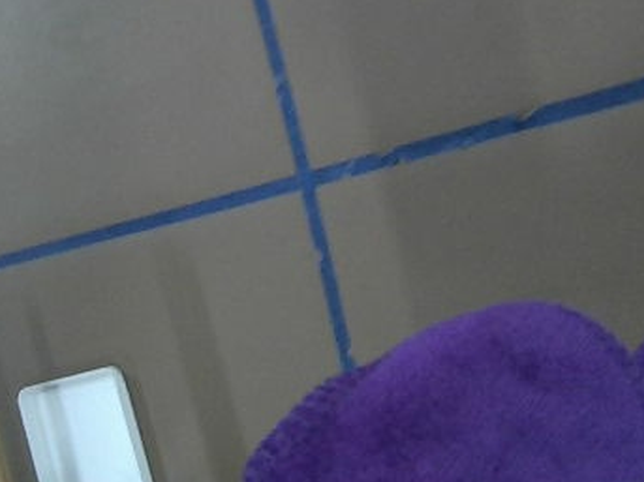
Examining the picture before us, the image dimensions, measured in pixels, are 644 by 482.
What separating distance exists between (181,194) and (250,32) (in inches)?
4.47

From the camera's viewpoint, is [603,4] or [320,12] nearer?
[603,4]

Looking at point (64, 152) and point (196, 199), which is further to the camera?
point (64, 152)

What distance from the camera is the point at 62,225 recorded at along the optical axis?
61.4 centimetres

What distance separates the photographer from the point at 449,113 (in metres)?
0.456

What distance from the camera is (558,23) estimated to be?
1.387ft

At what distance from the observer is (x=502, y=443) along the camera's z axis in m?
0.210

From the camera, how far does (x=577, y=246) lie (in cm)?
43.0

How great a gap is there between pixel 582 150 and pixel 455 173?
6.5 cm

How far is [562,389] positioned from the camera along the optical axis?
0.730 feet

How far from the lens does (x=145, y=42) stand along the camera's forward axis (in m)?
0.556

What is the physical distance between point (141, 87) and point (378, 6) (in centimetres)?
17.7

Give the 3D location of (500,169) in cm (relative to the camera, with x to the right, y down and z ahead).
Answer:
(9.0, -3.6, 44.6)

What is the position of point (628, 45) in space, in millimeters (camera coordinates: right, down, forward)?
(140, -90, 408)

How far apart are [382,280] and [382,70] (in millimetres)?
115

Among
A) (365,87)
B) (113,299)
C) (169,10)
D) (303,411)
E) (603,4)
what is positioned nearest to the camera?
(303,411)

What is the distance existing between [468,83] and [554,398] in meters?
0.258

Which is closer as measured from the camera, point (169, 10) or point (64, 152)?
point (169, 10)

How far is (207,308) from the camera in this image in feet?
1.816

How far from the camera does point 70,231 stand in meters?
0.611

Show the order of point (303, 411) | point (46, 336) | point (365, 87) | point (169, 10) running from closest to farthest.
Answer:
point (303, 411), point (365, 87), point (169, 10), point (46, 336)

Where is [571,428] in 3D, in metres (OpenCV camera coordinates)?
(0.061, 0.046, 0.218)

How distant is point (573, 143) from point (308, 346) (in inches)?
7.55
